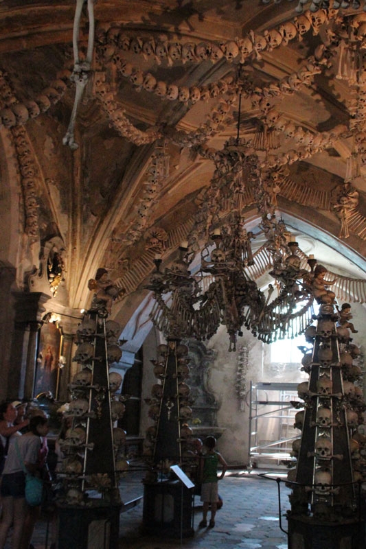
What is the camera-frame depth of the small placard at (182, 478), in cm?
507.4
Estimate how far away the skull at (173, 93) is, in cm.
509.8
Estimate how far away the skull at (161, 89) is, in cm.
507.8
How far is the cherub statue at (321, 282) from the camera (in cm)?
532.4
